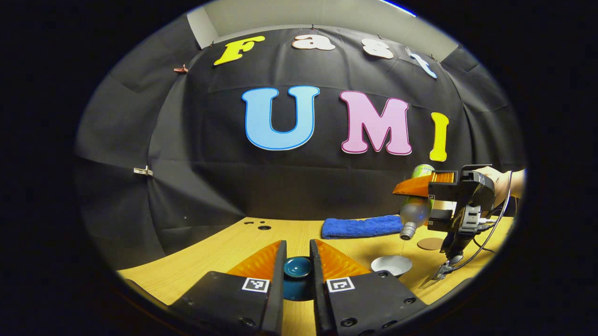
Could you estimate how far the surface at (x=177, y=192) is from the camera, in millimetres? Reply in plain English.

In this image, the depth of the surface at (x=177, y=192) is roughly 505 millimetres.

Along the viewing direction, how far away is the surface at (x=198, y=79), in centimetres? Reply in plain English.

The surface at (x=198, y=79) appears at a camera distance of 56.5 centimetres.

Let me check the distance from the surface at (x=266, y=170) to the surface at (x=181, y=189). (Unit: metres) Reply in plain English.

The surface at (x=266, y=170) and the surface at (x=181, y=189) are 0.417 metres apart.

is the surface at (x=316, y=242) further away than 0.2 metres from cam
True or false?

false

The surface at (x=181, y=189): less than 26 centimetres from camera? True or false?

false

